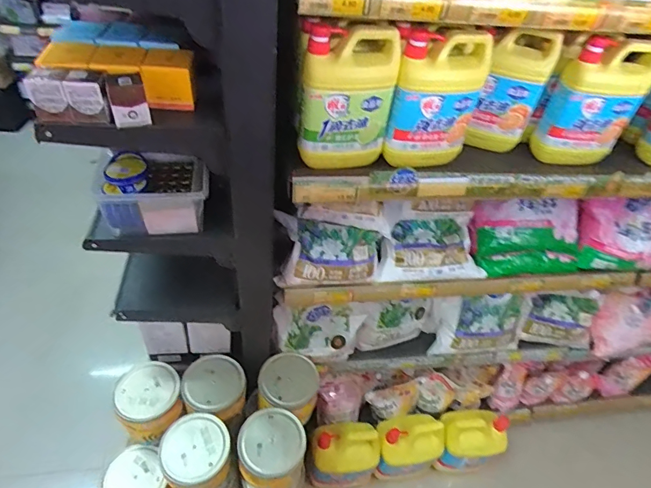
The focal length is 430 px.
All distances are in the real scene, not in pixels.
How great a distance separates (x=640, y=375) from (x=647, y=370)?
0.093 feet

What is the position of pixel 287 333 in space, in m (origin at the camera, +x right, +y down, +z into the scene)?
(-0.090, 0.215, 1.021)

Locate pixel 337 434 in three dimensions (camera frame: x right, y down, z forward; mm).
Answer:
(35, 537, 1205)

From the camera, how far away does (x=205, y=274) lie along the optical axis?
34.01 inches

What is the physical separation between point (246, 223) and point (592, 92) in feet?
2.10

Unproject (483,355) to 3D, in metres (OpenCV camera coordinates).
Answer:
(0.461, 0.327, 1.248)

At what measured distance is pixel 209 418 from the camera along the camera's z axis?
0.92 metres

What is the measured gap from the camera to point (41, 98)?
58.1 centimetres

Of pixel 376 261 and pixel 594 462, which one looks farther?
pixel 594 462

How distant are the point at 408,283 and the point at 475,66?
1.525ft

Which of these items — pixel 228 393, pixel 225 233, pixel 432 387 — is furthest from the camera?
pixel 432 387

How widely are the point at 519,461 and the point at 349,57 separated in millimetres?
2063

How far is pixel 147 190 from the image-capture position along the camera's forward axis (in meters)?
0.72

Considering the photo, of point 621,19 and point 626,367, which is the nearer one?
point 621,19

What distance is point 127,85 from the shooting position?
22.92 inches

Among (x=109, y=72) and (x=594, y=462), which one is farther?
(x=594, y=462)

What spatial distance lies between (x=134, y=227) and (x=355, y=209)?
423 mm

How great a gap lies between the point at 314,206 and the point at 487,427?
876mm

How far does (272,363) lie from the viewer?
3.405ft

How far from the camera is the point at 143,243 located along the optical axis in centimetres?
79.4

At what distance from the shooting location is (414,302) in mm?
1117

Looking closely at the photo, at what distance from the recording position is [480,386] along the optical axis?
1.39 meters

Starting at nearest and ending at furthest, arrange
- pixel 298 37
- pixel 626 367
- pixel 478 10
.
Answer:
pixel 478 10
pixel 298 37
pixel 626 367
